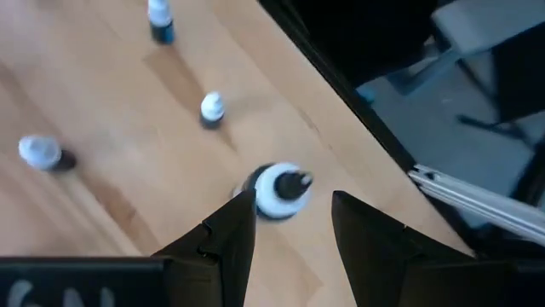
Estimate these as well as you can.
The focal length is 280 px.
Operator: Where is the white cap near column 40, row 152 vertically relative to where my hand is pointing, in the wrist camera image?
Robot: Offset is 0.2 centimetres up.
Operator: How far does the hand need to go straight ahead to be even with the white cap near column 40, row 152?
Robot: 5.7 centimetres more.
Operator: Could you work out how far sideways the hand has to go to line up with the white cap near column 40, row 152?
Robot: Looks like 15.0 centimetres to the left.
